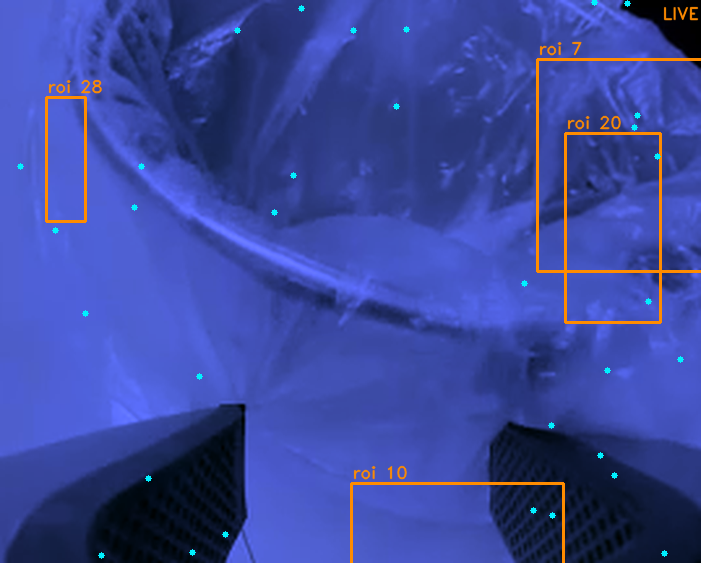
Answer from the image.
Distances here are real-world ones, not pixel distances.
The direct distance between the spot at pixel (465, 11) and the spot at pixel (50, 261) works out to 44.3 cm.
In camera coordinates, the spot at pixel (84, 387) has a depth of 31.7 cm.
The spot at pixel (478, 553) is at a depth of 29.9 cm.
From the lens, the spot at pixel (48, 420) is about 29.7 cm away.
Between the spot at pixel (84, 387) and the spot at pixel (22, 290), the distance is 13.1 cm.
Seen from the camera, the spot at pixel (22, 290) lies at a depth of 34.2 cm.
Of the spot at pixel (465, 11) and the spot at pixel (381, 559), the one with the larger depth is the spot at pixel (381, 559).
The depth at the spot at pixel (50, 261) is 36.2 cm.
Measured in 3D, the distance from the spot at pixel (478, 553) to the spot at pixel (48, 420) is 38.3 cm.
